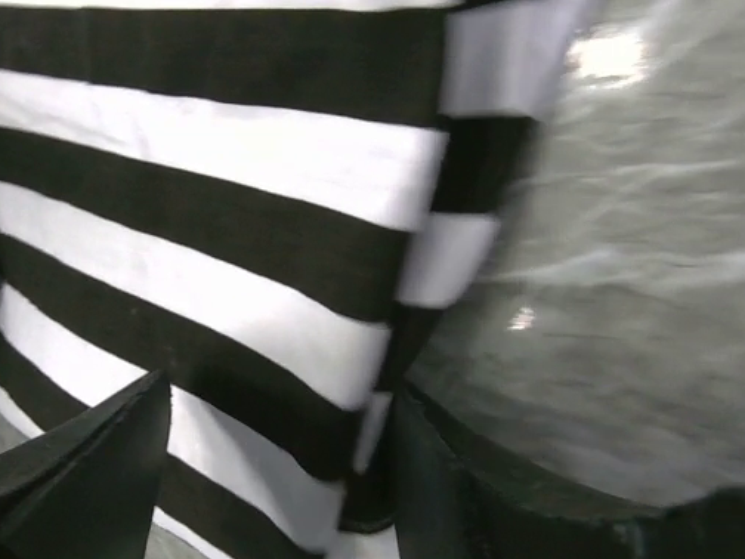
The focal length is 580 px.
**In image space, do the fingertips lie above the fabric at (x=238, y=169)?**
no

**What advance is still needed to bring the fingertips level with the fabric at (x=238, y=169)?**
approx. 2.8 centimetres

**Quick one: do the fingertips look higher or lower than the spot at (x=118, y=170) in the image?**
lower

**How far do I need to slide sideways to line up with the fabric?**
left: 0.8 centimetres

